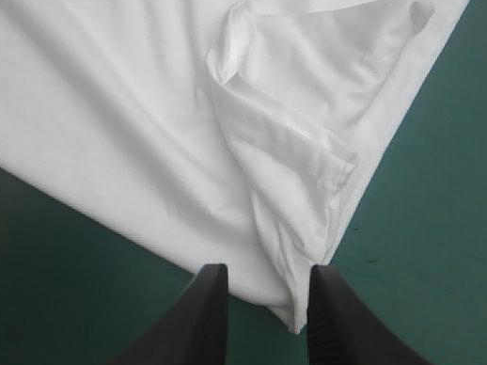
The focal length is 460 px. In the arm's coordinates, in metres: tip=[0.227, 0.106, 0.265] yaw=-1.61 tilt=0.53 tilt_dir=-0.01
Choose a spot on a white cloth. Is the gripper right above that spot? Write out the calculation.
White cloth: at (214, 113)
Where the gripper would land: (267, 271)
Gap right in the image ≈ -0.038 m
Gap up in the image ≈ 0.104 m
Image right, in the arm's axes = (cos(yaw), sin(yaw)) = (cos(-1.61), sin(-1.61)) = (-0.039, -0.999)
Image up, in the arm's axes = (-sin(yaw), cos(yaw)) = (0.999, -0.039)
Move = gap right × image right + gap up × image up = -0.038 × (-0.039, -0.999) + 0.104 × (0.999, -0.039) = (0.105, 0.034) m
New position = tip + move = (0.227, 0.106) + (0.105, 0.034) = (0.332, 0.140) m
Length of the move = √(0.105² + 0.034²) = 0.110 m
Lined up (within 0.02 m)? 0.110 ≥ 0.02, so no
